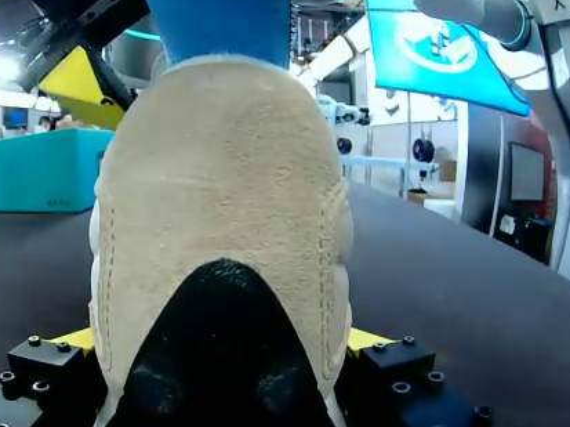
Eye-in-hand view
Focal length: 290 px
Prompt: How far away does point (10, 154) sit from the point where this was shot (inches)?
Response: 13 inches

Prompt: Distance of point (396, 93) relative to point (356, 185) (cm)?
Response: 395 centimetres

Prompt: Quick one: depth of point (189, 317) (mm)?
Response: 52 millimetres

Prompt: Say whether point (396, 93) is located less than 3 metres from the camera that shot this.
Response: no

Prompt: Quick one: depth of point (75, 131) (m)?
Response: 0.36 metres

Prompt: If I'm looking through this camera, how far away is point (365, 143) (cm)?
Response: 511 centimetres

